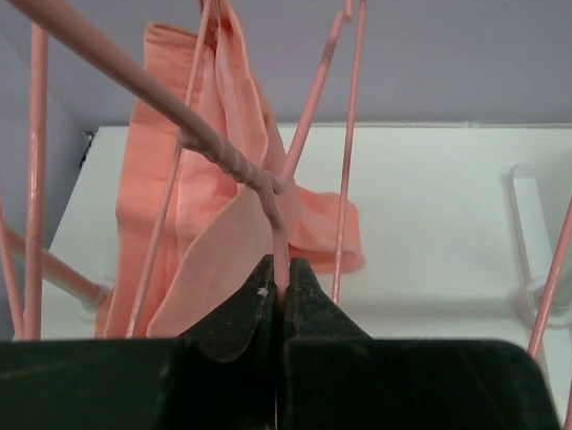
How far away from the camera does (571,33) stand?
46.5 centimetres

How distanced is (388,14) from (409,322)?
0.358m

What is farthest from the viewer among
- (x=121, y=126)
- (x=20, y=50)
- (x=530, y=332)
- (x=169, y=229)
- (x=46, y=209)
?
(x=121, y=126)

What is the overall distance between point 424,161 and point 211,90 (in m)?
0.357

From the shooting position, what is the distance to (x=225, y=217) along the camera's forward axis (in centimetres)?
24.6

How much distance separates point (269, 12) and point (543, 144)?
41.6 centimetres

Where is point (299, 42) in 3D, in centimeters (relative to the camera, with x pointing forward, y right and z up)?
(51.8, 1.7, 21.7)

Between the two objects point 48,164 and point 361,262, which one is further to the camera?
point 48,164

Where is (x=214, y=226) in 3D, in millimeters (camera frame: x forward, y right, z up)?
(243, -42, -7)

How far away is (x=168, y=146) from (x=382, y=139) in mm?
366

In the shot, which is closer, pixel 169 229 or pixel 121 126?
pixel 169 229

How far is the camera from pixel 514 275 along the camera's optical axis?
1.567 feet

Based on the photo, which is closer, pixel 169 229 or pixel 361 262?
pixel 169 229

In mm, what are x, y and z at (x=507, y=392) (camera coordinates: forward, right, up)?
(30, 17, -13)

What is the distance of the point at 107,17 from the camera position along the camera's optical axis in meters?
0.514

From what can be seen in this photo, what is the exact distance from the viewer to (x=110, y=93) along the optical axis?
0.620m

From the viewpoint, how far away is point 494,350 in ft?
0.105

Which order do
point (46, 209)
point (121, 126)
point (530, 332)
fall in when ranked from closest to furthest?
point (530, 332)
point (46, 209)
point (121, 126)

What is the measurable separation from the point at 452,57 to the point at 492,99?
0.327 ft

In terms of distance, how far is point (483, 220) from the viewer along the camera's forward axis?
519mm

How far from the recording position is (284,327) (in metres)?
0.084

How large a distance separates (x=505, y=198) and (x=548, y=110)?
0.155 meters

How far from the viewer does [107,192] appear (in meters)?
0.617
